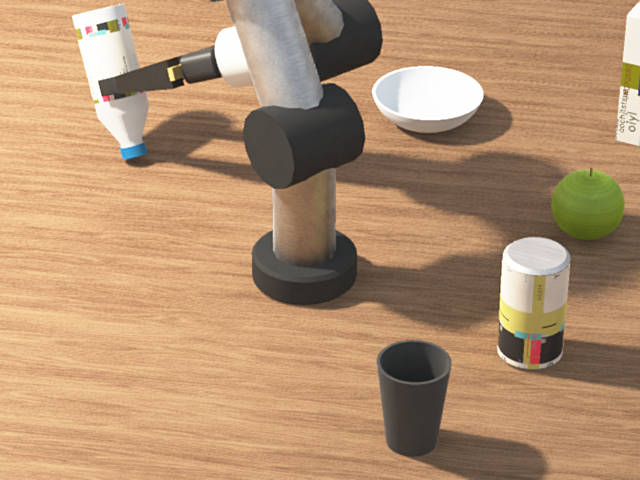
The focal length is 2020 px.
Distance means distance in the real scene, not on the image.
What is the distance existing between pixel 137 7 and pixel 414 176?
563 millimetres

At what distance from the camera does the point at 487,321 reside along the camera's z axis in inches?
82.71

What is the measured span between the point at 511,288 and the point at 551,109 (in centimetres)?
54.5

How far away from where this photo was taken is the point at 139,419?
6.436ft

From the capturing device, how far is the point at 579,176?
2206mm

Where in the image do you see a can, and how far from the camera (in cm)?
[533,303], 198.0 cm

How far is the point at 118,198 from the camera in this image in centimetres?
230.3

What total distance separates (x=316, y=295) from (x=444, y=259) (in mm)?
166

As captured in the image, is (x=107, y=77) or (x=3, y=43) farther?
(x=3, y=43)

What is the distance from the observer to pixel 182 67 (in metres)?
2.27

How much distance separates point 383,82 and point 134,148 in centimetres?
32.7

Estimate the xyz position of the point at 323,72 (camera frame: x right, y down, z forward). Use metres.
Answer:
(0.004, -0.181, 2.187)

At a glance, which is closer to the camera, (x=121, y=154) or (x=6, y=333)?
(x=6, y=333)

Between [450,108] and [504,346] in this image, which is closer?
[504,346]

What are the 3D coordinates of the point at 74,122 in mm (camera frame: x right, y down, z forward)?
(-298, -142, 2450)

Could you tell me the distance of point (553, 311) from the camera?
1.99 metres

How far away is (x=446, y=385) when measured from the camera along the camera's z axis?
1882 mm

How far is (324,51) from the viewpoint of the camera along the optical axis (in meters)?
2.17

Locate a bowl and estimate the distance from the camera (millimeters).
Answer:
[427, 98], 2487 millimeters
